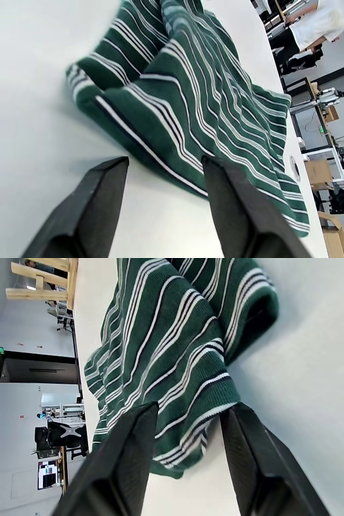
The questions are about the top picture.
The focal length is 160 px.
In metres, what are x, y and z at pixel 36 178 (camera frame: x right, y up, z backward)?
(-0.065, -0.018, -0.079)

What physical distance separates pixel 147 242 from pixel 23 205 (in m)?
0.069

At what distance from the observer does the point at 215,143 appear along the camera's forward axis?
17.2cm

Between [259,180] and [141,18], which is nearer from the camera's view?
[141,18]

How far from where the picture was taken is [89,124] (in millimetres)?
97

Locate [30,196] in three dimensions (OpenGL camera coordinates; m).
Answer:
(-0.066, -0.027, -0.076)

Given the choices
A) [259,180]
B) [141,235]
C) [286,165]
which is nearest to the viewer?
[141,235]

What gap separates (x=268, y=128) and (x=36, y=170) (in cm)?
33.3

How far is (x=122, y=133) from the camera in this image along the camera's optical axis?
9.9cm

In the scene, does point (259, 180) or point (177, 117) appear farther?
point (259, 180)

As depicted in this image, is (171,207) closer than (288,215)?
Yes

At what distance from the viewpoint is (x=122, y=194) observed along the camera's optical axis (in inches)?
3.47

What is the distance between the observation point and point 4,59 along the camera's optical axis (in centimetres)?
8.2

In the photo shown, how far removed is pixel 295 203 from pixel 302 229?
3.8 centimetres

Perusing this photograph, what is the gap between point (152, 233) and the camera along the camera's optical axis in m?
0.108

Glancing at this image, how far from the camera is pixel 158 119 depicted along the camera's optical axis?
0.106 meters

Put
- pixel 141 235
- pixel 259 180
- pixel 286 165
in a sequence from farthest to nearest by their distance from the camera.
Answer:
pixel 286 165, pixel 259 180, pixel 141 235

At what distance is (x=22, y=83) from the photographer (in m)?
0.085

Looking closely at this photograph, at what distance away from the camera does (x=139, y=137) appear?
0.103 metres

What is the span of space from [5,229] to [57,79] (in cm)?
7.9

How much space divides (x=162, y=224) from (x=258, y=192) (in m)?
0.076

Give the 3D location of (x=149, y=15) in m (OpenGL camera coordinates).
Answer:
(-0.020, 0.114, -0.149)

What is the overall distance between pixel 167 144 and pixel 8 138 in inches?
3.30
